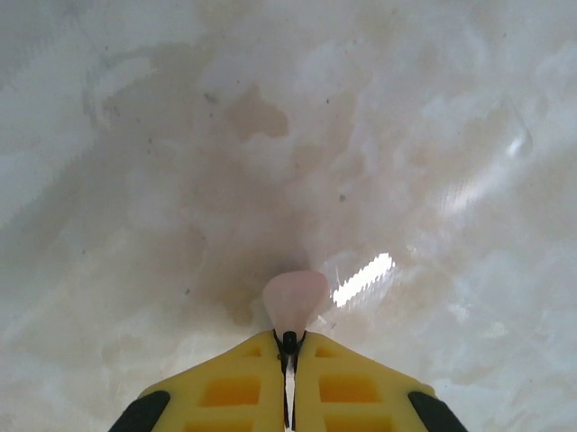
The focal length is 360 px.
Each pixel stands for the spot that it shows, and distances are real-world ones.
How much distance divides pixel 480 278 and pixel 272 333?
65mm

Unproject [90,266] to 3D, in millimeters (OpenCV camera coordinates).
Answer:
(-48, 11, 85)

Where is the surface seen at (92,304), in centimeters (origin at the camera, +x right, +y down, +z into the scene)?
(-4.9, 2.1, 8.9)

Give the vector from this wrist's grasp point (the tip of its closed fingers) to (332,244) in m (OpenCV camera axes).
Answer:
(0.011, -0.029, 0.000)

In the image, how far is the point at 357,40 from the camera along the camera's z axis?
0.078 meters

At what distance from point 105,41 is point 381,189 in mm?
70

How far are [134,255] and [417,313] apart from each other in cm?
8.1

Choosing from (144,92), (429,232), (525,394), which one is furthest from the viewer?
(525,394)

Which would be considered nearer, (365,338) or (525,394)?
(365,338)

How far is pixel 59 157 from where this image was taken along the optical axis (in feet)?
0.250

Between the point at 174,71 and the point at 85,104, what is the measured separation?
20 millimetres

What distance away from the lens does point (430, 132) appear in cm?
8.8

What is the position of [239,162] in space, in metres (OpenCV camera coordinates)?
(-0.011, -0.013, 0.083)

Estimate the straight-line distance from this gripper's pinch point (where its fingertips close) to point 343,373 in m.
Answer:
0.026

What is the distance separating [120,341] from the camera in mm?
93

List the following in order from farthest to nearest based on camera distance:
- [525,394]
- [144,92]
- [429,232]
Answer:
[525,394], [429,232], [144,92]

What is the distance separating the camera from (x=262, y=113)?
0.080 m

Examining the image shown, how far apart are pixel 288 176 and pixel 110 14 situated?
49mm

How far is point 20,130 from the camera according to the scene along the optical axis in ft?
0.240

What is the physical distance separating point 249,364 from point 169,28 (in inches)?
2.79

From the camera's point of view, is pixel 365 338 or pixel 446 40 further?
pixel 365 338

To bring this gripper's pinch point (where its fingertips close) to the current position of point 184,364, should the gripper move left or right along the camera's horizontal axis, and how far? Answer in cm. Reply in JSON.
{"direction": "left", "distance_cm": 3.0}

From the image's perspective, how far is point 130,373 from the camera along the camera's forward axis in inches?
3.82

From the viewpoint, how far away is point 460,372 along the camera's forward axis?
0.118 m

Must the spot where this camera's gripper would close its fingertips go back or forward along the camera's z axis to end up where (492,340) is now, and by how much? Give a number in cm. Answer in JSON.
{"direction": "forward", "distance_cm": 2.2}

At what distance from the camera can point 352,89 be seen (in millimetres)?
81
